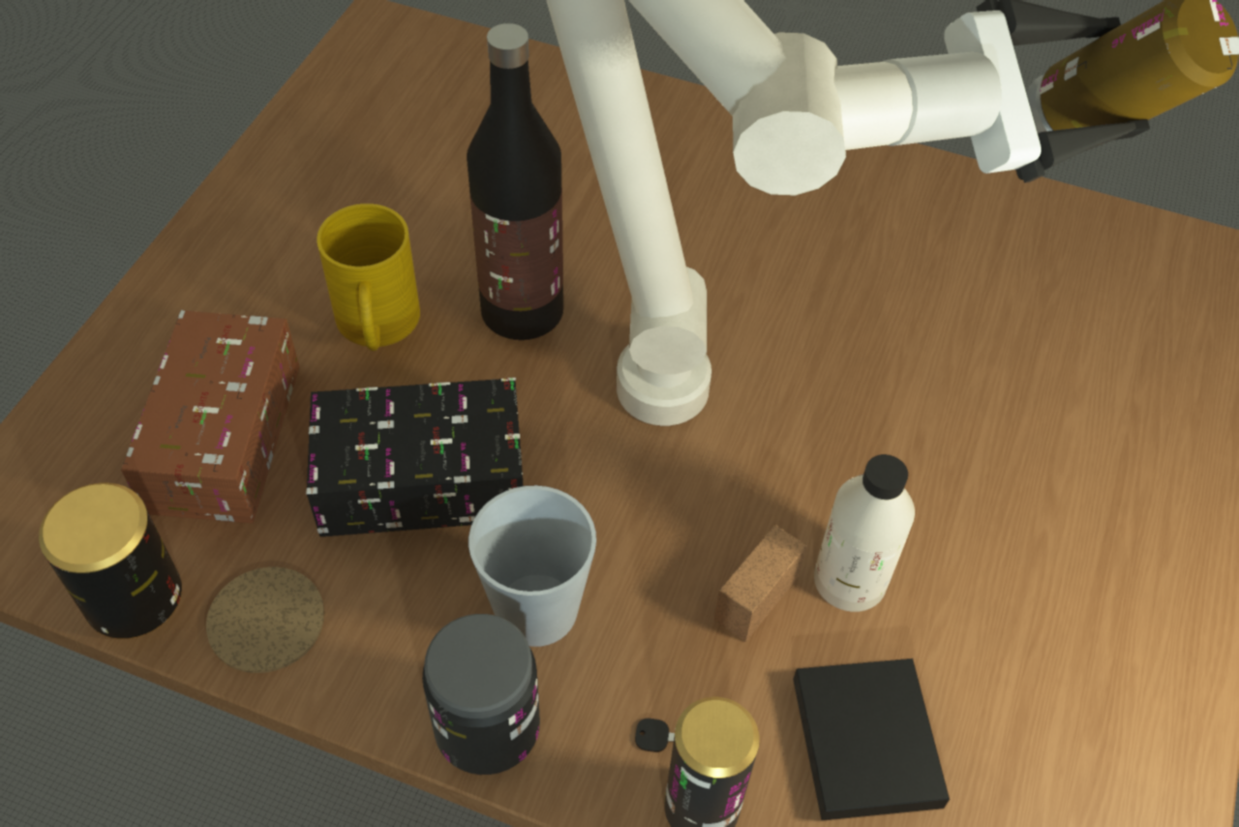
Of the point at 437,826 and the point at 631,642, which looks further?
the point at 437,826

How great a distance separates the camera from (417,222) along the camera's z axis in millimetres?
1253

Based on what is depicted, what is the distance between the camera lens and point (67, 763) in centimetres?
169.4

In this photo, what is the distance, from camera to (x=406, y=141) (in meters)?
1.319

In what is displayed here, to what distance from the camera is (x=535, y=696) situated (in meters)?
0.889

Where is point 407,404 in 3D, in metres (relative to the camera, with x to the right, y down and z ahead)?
(-0.169, -0.007, 1.042)

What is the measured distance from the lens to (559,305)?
3.819 ft

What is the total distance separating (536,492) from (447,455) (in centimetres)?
9.9

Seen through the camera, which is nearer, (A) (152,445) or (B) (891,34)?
(A) (152,445)

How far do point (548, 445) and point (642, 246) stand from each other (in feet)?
0.721

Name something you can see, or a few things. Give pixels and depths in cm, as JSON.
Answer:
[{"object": "bottle", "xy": [516, 199], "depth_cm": 102.9}]

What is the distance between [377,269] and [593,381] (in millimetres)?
209

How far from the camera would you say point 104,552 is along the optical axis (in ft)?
2.967

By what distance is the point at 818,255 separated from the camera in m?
1.240

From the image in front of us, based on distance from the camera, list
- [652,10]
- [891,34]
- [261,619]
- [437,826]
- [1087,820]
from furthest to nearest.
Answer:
[891,34], [437,826], [261,619], [1087,820], [652,10]

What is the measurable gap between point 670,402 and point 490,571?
22.1 centimetres

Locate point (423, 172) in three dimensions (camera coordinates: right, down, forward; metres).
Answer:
(-0.195, -0.239, 1.293)

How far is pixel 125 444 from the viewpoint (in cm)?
109.1
